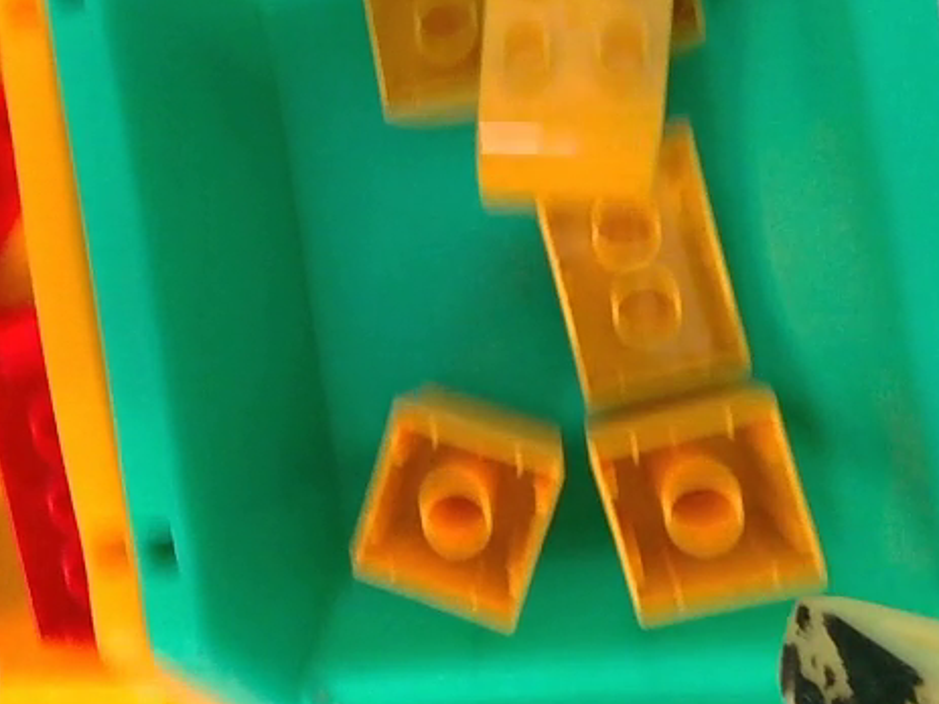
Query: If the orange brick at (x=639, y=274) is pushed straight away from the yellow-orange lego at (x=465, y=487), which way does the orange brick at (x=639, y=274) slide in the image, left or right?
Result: Right.
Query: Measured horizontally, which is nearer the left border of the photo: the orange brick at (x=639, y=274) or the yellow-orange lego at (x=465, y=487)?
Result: The yellow-orange lego.
